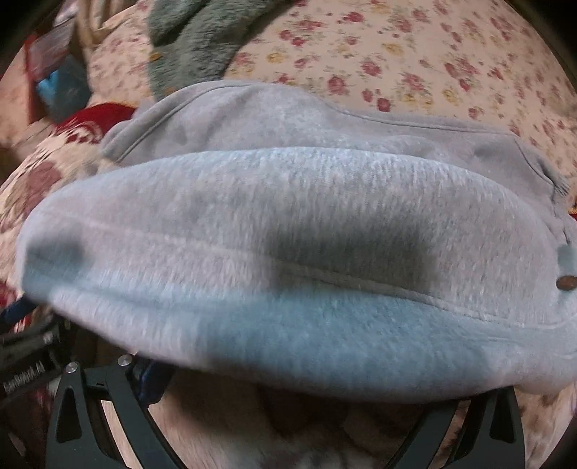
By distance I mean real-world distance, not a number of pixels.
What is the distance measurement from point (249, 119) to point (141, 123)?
0.144 metres

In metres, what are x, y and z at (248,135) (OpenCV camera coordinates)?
(-0.033, -0.098, 0.174)

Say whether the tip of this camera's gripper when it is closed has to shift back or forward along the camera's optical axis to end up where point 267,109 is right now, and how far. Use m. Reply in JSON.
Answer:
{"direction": "forward", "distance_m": 0.038}

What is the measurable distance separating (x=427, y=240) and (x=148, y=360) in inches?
5.14

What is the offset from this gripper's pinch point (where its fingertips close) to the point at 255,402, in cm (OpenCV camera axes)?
(-1.5, 3.5, -4.5)

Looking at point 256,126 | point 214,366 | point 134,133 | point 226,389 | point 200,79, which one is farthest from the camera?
point 200,79

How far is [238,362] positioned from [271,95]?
0.684 ft

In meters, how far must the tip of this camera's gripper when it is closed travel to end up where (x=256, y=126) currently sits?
0.150

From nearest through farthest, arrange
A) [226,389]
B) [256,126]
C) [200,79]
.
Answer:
[226,389] < [256,126] < [200,79]

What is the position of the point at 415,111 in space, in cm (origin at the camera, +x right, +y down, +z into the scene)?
(17.6, -18.5, 21.9)

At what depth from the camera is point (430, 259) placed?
0.085m

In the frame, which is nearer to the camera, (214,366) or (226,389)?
(214,366)

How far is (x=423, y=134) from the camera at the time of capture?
229 mm

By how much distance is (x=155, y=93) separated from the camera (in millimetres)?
278

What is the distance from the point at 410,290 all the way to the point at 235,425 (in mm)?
102

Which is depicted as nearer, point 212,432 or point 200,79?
point 212,432

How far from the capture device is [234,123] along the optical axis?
0.589 feet

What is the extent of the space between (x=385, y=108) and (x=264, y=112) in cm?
17.8

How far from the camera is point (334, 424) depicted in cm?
7.6

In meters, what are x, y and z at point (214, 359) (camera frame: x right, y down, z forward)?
(-0.024, 0.038, 0.065)

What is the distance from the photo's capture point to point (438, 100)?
20.1 centimetres

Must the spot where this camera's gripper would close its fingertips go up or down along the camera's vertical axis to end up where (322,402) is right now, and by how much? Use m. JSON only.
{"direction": "down", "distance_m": 0.035}

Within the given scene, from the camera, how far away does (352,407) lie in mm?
80

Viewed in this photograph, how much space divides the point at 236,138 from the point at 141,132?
13.6 cm

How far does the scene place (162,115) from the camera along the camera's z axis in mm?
193

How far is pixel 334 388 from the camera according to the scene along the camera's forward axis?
0.062m

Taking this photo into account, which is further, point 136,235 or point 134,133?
point 134,133
